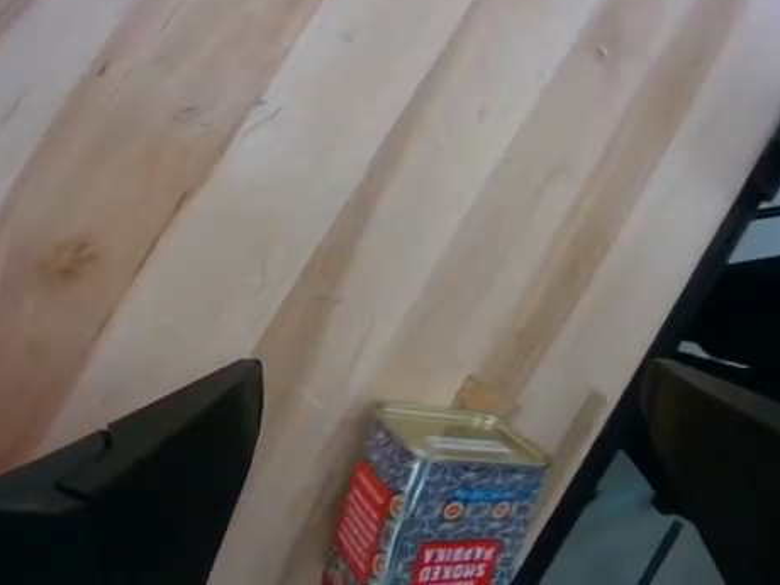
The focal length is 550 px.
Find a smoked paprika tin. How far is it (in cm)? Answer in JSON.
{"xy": [446, 477], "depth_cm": 18.9}
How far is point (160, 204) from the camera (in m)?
0.171
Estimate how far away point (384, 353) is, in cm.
22.0
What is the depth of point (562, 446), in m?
0.280
